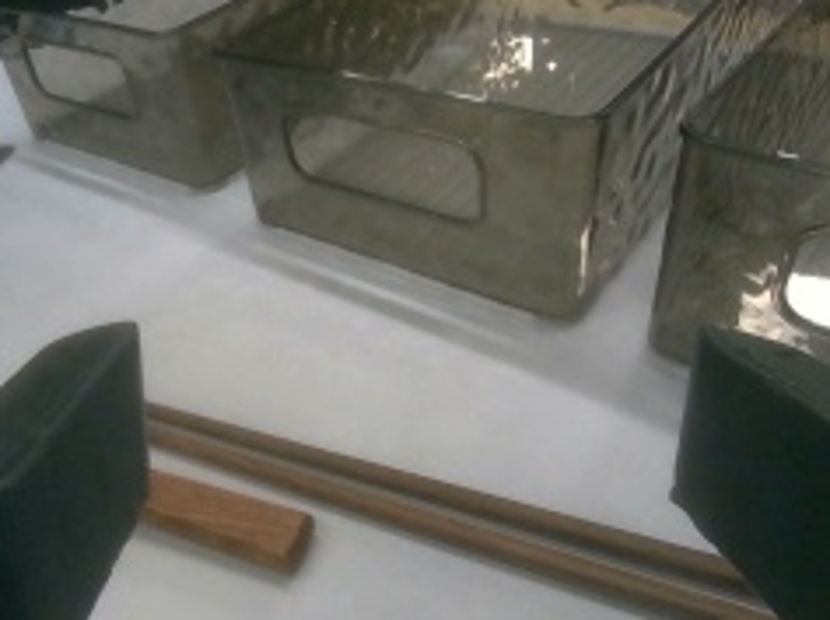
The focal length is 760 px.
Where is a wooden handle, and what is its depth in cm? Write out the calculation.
Position in the image: (236, 523)
Opposite edges: (218, 549), (233, 495)
Size in the image = sqrt((233 - 218)^2 + (549 - 495)^2) = 56 px
Actual size ≈ 1.5 cm
Distance from the camera = focal length * actual size / size in the image = 760 * 1.5 / 56 = 20.4 cm
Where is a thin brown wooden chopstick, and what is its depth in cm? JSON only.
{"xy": [684, 604], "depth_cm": 17.7}
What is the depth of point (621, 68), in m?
0.40
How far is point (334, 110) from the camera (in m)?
0.26
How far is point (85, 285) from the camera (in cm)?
31.4
